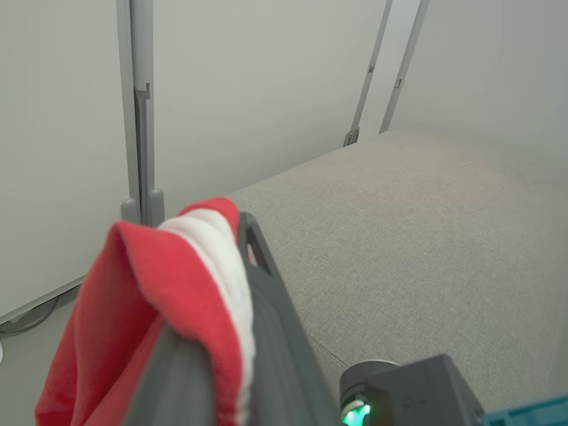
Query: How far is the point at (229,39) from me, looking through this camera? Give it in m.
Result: 0.794 m
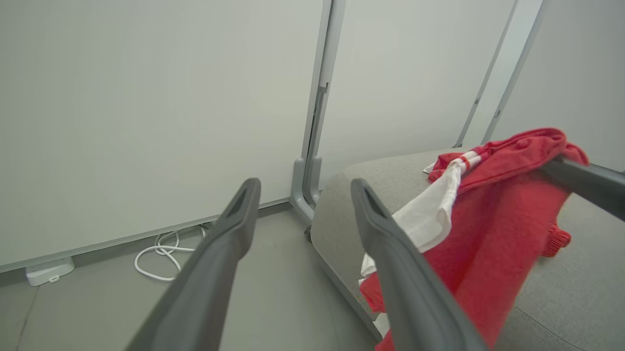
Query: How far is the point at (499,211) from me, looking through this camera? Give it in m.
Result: 0.163 m
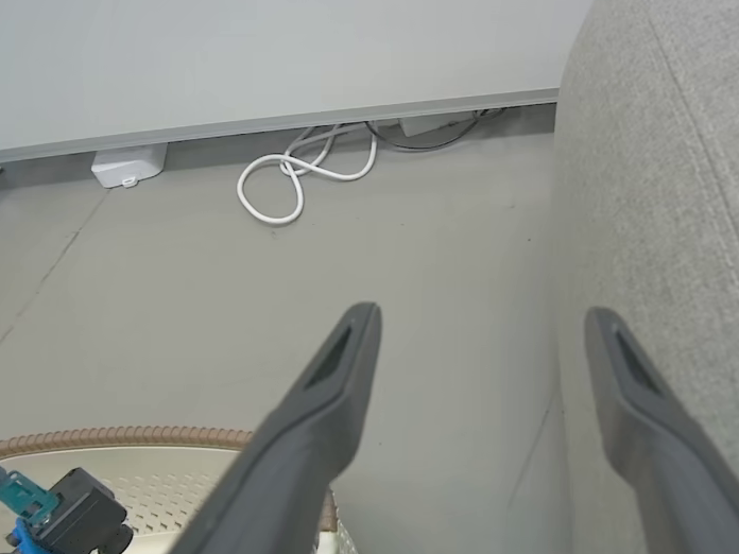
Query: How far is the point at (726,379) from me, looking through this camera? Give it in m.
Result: 0.111 m
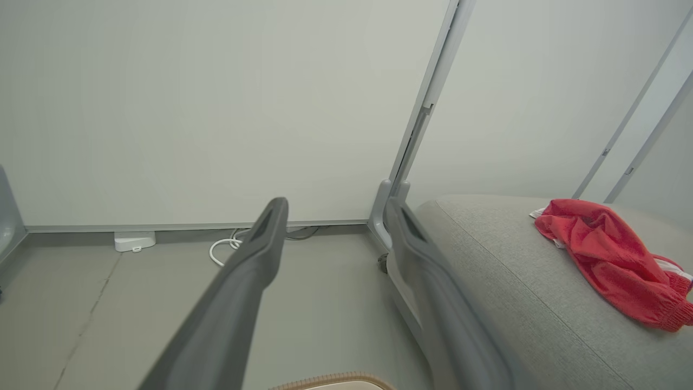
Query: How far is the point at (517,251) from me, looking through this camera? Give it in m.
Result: 0.438 m
